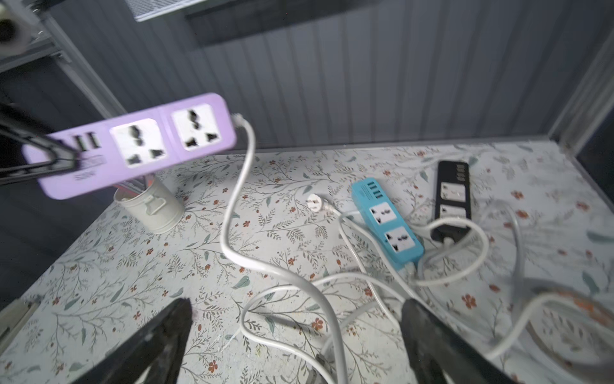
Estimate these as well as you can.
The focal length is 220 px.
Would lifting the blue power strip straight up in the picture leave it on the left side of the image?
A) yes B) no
B
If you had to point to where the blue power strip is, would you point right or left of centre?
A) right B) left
A
